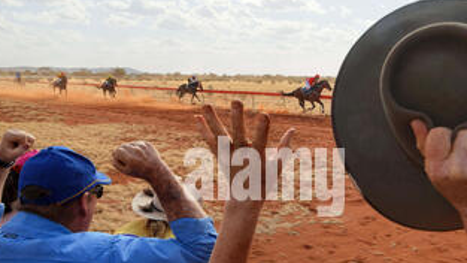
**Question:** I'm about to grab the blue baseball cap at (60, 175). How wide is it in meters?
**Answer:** 0.15 m

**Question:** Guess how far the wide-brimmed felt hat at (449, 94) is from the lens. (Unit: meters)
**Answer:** 0.98 m

